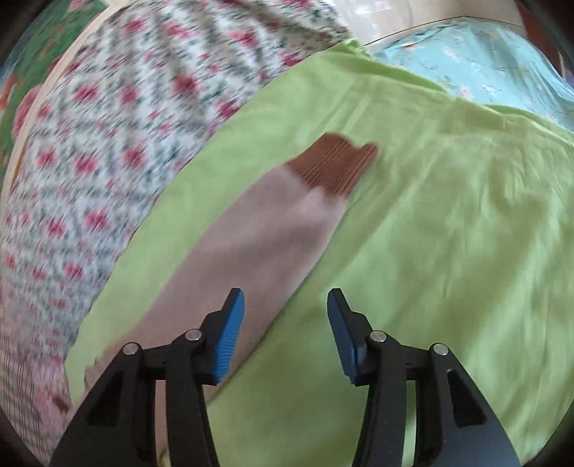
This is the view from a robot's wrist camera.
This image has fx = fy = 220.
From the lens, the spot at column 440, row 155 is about 17.8 cm away.
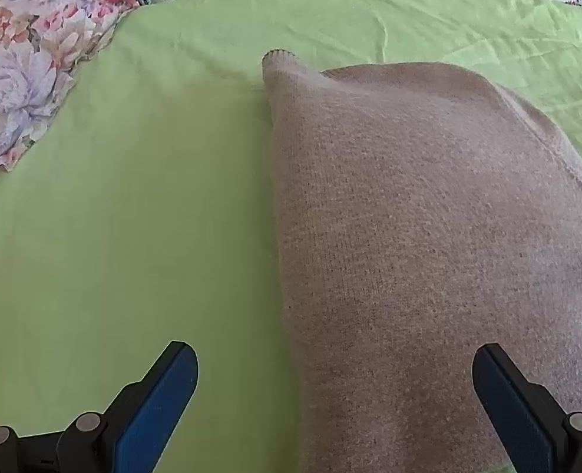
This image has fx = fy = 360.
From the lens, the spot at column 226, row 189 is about 27.0 cm away.
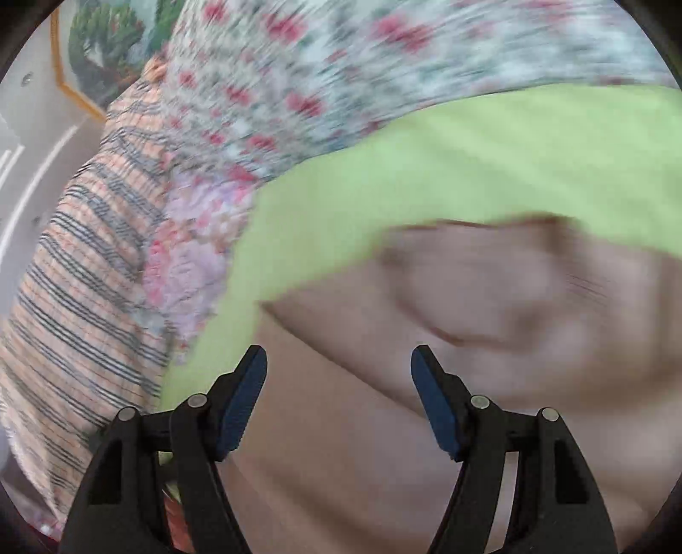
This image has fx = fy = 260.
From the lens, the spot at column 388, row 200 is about 22.1 cm away.
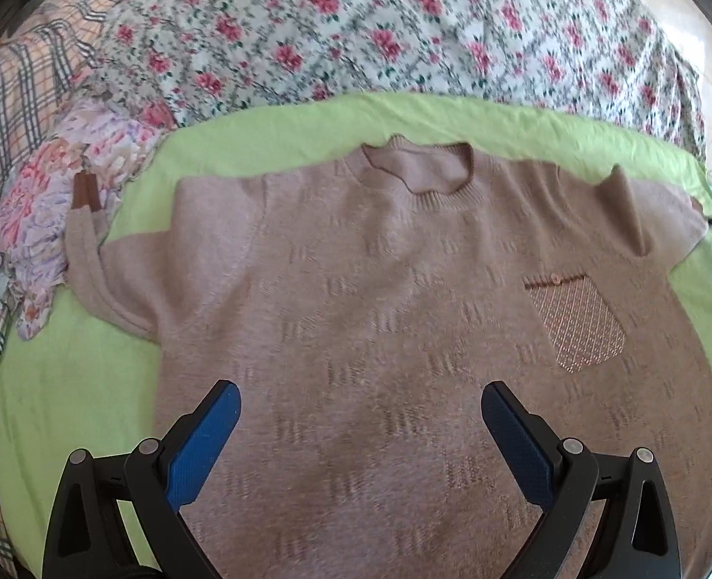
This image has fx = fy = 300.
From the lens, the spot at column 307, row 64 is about 34.8 cm away.
